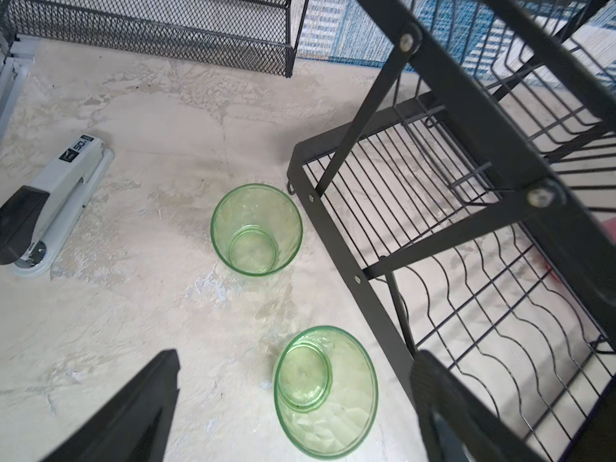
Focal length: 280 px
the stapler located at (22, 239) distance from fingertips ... 29.4 centimeters.
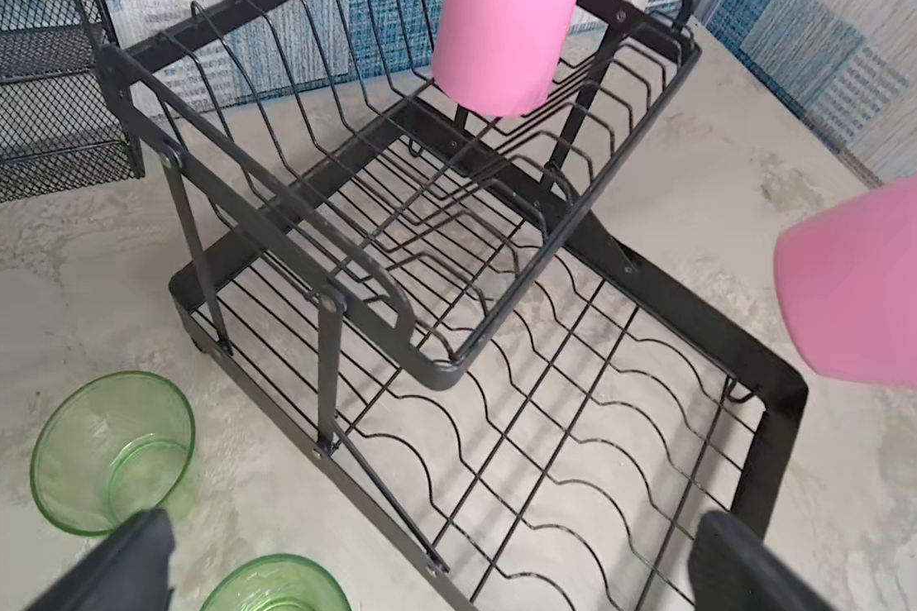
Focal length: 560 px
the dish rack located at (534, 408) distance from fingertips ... 36.2 centimeters.
